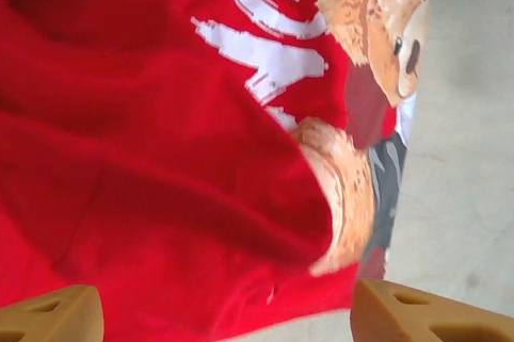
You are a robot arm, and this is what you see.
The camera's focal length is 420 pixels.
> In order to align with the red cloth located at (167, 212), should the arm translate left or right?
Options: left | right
left
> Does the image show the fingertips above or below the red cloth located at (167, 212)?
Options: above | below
below
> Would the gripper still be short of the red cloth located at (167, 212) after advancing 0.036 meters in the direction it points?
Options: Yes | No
No
